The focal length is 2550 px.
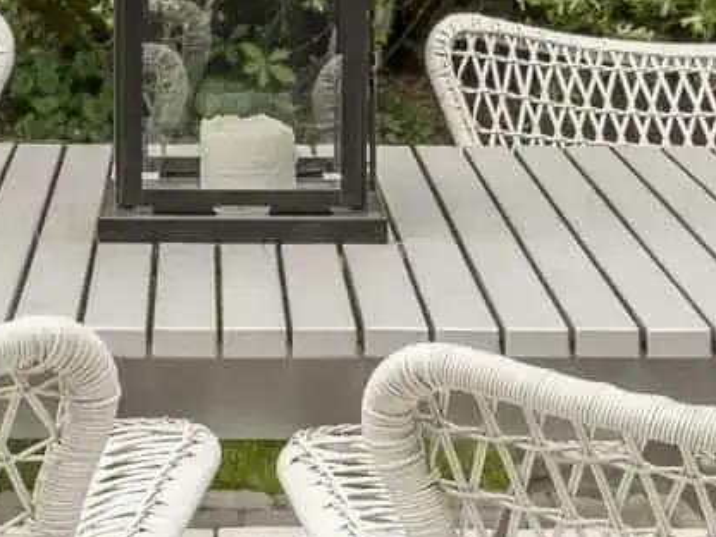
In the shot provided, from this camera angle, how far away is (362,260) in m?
2.12

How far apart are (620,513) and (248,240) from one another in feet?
2.67

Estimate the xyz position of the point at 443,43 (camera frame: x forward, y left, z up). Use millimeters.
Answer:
(3443, -114, 304)

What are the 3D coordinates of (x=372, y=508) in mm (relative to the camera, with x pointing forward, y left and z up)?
(1910, -10, -178)

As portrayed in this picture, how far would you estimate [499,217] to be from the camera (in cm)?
238

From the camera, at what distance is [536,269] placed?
2087mm

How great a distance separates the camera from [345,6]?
2.21 m

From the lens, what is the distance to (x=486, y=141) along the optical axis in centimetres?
356

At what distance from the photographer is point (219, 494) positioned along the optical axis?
3.77 metres

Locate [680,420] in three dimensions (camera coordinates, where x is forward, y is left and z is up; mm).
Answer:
(1362, -170, -80)

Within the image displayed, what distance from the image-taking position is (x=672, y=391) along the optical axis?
1889mm

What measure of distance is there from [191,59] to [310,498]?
0.53 m

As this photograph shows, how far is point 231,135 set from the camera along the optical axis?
7.29 ft

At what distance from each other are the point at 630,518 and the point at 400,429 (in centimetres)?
14

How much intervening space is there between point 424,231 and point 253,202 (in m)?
0.16

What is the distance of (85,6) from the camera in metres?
5.76
